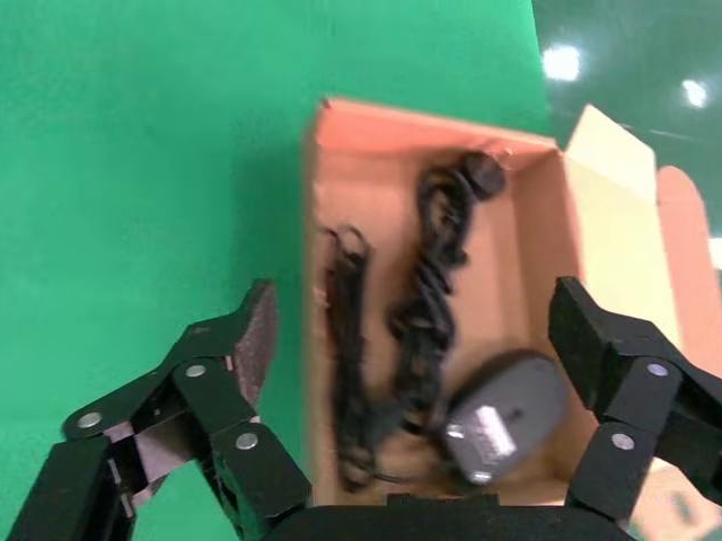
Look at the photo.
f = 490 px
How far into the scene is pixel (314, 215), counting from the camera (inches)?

From the lens, pixel (314, 215) is about 10.9 inches away.

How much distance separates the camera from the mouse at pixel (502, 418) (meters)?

The z-distance from the camera to the mouse at pixel (502, 418) is 0.281 meters.

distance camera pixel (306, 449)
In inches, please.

From the viewpoint of this photo, pixel (306, 449) is 10.6 inches away.

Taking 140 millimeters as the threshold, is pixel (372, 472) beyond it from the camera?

Yes

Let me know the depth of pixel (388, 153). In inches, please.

Relative to the camera, pixel (388, 153) sits at a depth of 12.6 inches.

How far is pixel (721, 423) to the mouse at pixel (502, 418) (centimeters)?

Pixel (721, 423) and the mouse at pixel (502, 418) are 19.7 centimeters apart.

